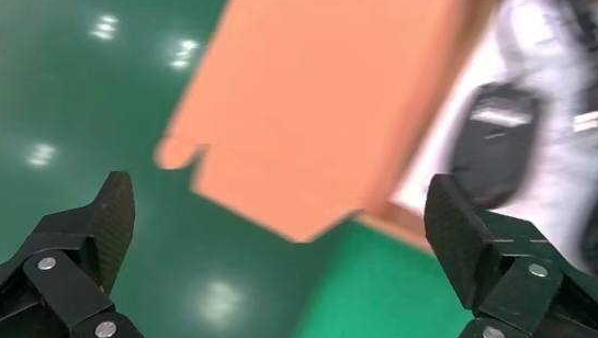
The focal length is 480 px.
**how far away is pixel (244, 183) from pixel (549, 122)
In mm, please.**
Around 250 mm.

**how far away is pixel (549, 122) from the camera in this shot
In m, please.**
Around 0.37 m.

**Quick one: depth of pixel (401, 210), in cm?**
Around 40 cm.

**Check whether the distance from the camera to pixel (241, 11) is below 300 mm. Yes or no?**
No.

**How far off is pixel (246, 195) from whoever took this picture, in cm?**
Around 43 cm.

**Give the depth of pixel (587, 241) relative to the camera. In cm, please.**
Around 34 cm.

